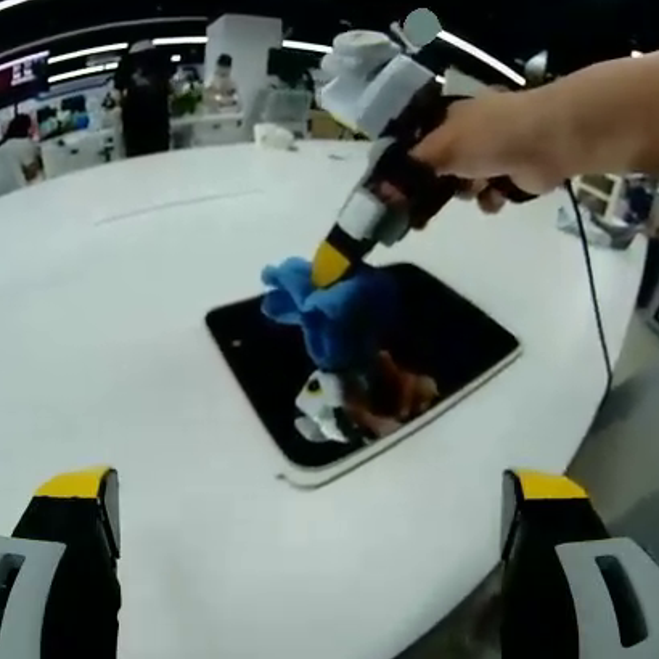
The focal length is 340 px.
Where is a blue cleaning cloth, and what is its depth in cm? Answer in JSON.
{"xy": [344, 315], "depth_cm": 23.1}
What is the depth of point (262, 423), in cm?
19.0
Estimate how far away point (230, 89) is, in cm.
345.0
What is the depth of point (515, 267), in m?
0.399
